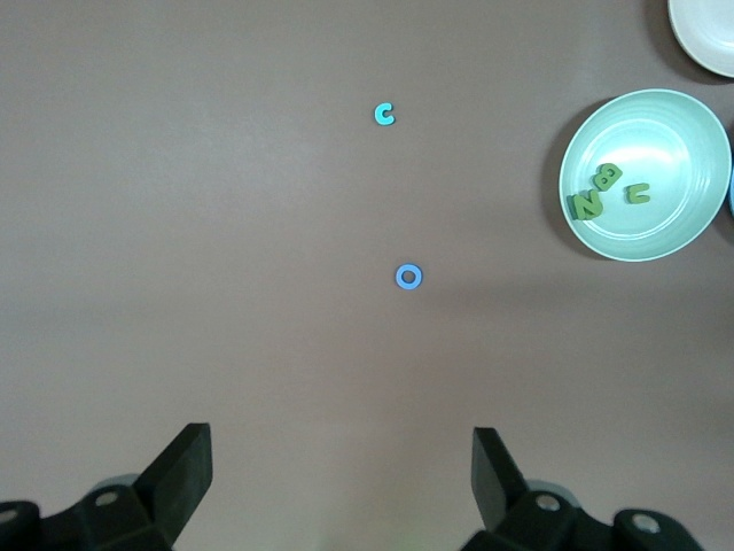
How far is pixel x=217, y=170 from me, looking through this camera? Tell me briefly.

21.9 inches.

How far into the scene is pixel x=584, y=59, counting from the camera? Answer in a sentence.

Pixel x=584, y=59 sits about 20.3 inches away.

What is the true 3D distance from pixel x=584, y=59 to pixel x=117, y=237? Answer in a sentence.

It comes to 24.4 inches.

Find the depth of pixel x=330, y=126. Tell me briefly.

21.3 inches from the camera.

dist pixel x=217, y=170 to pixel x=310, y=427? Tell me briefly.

Around 14.6 inches, point to point.

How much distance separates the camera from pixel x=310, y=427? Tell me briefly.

Around 24.9 inches.

